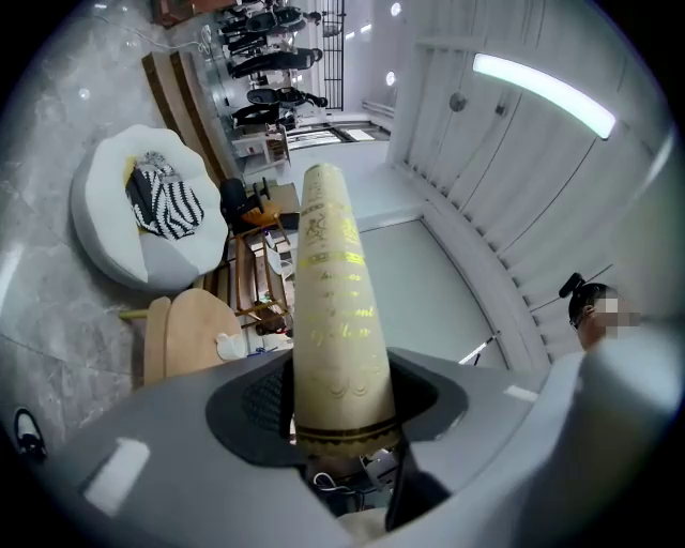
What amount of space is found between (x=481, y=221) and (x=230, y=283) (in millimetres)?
2793

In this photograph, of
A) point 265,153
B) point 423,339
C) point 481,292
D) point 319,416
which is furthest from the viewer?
point 265,153

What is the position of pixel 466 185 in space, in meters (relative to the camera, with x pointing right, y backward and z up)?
(1.576, -1.538, 1.035)

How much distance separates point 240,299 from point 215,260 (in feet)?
0.911

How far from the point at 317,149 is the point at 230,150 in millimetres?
1884

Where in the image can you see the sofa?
[108,215]

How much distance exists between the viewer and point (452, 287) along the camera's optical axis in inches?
62.01

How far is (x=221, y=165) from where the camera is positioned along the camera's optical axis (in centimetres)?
145.8

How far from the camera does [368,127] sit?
508.4 centimetres

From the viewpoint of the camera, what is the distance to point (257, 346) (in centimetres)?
109.2

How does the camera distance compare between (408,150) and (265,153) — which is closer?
(265,153)

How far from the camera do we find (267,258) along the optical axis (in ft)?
3.441

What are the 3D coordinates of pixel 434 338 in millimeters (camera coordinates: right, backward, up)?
(900, -1311, -652)

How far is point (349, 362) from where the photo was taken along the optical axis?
65 millimetres

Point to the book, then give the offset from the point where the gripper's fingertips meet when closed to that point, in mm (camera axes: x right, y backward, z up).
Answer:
(333, 311), offset (-10, 32, 32)

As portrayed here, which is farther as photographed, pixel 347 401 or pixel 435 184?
pixel 435 184

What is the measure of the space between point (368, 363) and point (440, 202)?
2420 mm

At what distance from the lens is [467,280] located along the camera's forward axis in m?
1.604

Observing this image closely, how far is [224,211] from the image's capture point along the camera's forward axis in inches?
47.49
